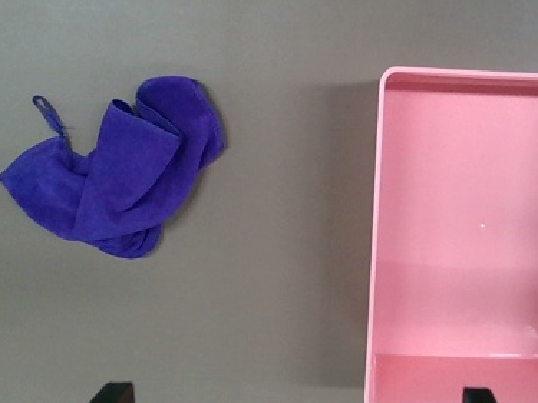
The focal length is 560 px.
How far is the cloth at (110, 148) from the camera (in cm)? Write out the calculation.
True size ≈ 19.6 cm
Opposite edges: (52, 232), (162, 76)
Size in the image = √((162 − 52)² + (232 − 76)²) = 191 px
Depth = focal length × true size / size in the image = 560 × 19.6 / 191 = 57.5 cm
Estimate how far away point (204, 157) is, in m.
0.568
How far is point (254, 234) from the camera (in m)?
0.591
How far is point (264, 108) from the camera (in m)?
0.564
